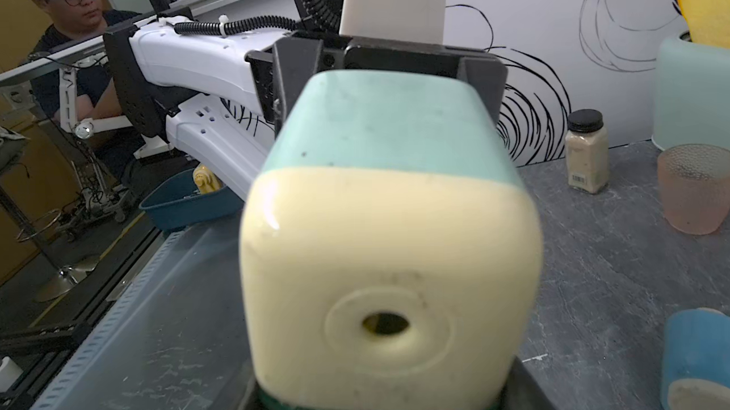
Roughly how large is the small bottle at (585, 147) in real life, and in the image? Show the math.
Real span ≈ 11.1 cm
Edges: (585, 109), (587, 191)
Span in pixels = √((587 - 585)² + (191 - 109)²) = 82 px
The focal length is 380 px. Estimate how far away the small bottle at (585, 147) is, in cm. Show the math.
Distance = focal length · real span / span in pixels = 380 · 11.1 / 82 = 51.4 cm
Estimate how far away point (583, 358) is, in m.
0.37
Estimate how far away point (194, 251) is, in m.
0.73
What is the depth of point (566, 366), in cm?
36.7
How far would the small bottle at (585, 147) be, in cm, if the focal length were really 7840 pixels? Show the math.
Distance = focal length · real span / span in pixels = 7840 · 11.1 / 82 = 1061.3 cm
